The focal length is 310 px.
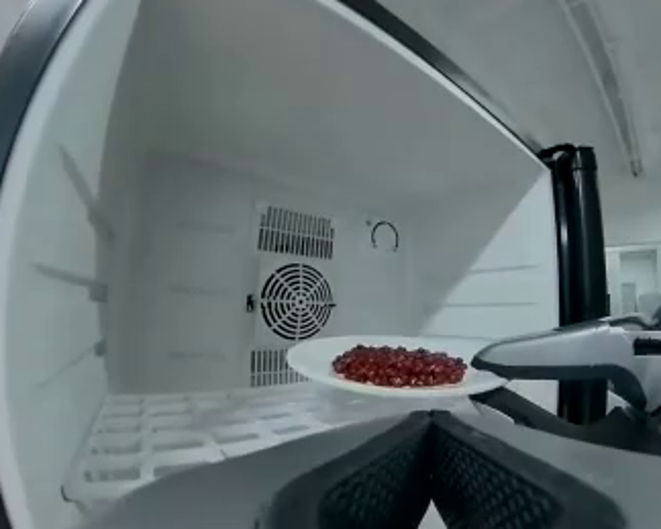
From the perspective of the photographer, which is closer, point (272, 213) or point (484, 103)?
point (484, 103)

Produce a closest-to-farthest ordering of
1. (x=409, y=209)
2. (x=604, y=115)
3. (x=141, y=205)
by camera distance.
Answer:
(x=141, y=205)
(x=409, y=209)
(x=604, y=115)

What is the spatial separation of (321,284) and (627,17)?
3242 millimetres

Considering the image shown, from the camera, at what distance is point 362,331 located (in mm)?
376

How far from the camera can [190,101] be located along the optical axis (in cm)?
20.6

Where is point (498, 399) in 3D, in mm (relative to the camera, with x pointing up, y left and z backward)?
(-73, -86, -138)

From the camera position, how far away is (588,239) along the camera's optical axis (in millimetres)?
234

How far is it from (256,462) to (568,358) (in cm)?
14.2

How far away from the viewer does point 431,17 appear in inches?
81.43

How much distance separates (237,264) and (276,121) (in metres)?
0.142

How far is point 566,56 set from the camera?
1993 mm

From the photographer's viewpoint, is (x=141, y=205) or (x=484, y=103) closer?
(x=484, y=103)

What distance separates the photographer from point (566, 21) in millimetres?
1659

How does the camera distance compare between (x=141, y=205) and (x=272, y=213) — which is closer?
(x=141, y=205)

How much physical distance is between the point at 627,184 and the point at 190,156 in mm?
6389

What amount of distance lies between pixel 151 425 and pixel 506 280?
0.336m

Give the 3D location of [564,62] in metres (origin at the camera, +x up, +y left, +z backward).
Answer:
(2.023, -2.106, -2.073)

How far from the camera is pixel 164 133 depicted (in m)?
0.245

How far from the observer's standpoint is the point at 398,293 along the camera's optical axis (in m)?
0.408

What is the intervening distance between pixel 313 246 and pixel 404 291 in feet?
0.481

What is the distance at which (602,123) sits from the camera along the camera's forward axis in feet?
8.773

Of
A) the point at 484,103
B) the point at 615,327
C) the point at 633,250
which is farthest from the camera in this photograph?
the point at 633,250

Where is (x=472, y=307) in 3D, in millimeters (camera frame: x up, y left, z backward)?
(-51, -163, -330)
